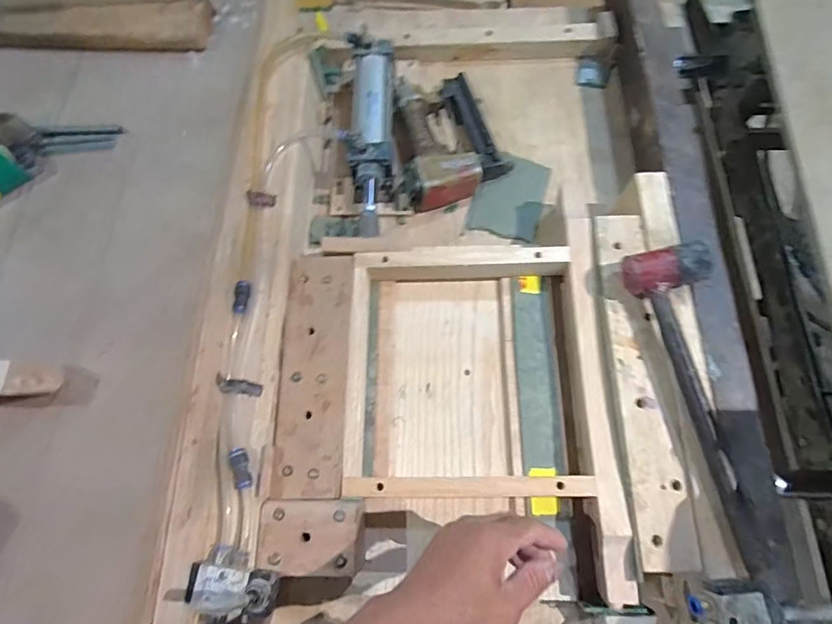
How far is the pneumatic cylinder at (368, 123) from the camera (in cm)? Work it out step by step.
Edges: (368, 36), (373, 237)
Real span: about 29.1 cm
Apparent span = sqrt((373 - 368)^2 + (237 - 36)^2) = 201 px
Focal length: about 470 px
Distance from the camera = focal length * real span / apparent span = 470 * 29.1 / 201 = 68.0 cm
